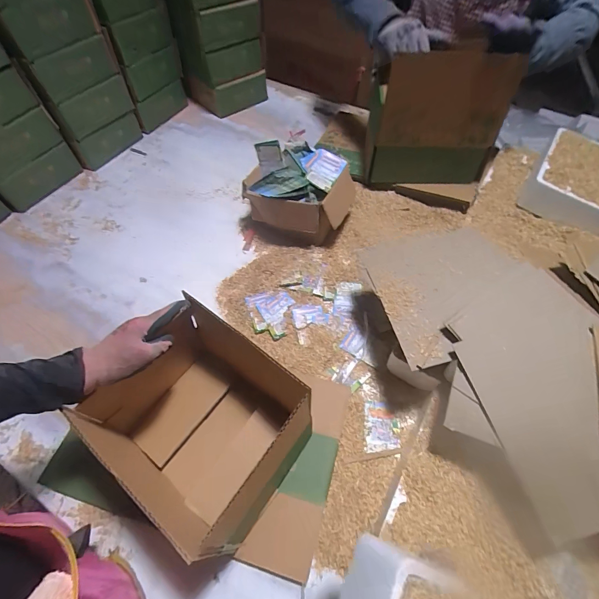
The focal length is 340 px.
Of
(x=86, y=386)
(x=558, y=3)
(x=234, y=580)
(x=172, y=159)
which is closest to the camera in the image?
(x=86, y=386)

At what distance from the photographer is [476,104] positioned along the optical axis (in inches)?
25.72

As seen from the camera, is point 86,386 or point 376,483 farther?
point 376,483

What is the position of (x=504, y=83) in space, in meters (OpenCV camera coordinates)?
(0.393, -0.411, 0.623)

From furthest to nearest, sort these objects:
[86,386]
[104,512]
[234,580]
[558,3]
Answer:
[558,3] > [104,512] > [234,580] > [86,386]

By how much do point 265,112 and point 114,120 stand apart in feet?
1.504

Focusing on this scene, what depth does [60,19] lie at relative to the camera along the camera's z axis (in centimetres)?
75.9

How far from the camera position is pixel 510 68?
0.606 meters

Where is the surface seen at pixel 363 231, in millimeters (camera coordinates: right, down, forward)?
(155, -164, 795)

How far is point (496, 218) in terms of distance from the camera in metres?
0.718

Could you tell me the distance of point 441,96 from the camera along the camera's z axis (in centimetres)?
64.3

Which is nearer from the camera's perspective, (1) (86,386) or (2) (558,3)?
(1) (86,386)

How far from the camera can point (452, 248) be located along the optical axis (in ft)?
1.976

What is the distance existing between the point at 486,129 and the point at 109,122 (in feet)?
3.121

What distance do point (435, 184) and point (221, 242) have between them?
53.4 cm

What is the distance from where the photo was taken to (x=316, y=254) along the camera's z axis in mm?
750

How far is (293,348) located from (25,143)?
31.68 inches

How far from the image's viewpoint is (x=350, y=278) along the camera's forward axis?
0.724m

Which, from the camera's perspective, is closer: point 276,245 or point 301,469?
point 301,469

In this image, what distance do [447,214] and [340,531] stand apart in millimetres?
696

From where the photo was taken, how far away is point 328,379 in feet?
1.978

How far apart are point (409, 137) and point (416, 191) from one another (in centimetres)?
13.9

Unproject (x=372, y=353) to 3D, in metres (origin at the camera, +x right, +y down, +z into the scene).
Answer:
(0.139, 0.101, 0.630)
